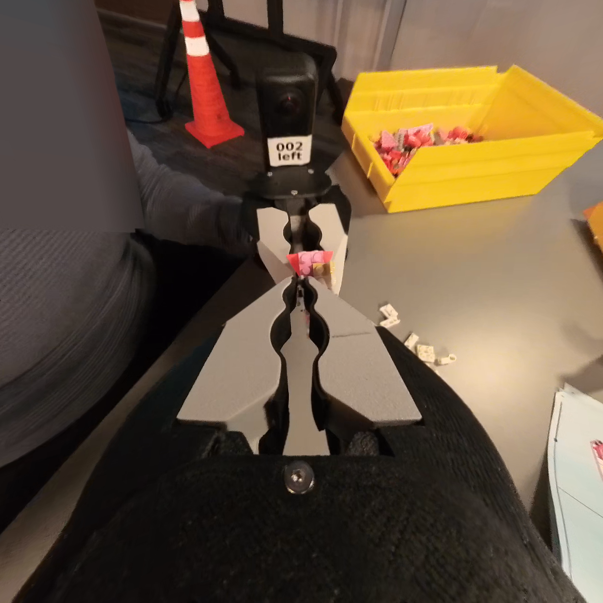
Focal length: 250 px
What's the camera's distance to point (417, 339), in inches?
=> 11.0 inches
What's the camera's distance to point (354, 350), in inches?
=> 3.4 inches
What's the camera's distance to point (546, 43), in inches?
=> 70.1 inches
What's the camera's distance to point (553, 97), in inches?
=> 14.8 inches
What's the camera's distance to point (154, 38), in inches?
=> 101.3 inches
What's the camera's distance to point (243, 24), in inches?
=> 55.0 inches
